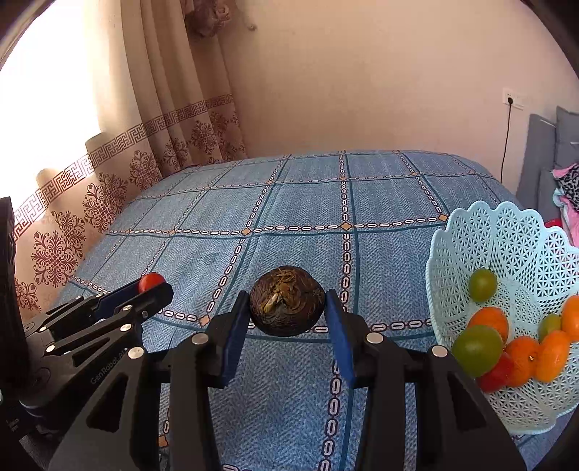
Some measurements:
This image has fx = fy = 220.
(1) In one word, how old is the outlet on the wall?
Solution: Unknown
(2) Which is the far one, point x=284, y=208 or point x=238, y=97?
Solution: point x=238, y=97
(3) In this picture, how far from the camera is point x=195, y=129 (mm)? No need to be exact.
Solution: 719
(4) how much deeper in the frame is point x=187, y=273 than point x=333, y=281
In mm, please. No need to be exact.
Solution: 43
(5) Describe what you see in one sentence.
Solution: My black gripper has a round, dark brown fruit between its fingertips above a table with a patterned blue cloth, with a pale lattice basket of colourful fruit on the right and a patterned curtain on the left.
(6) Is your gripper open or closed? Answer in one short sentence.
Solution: It's partly open, with its fingertips on either side of a round object.
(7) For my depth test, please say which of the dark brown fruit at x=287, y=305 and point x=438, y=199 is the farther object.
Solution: point x=438, y=199
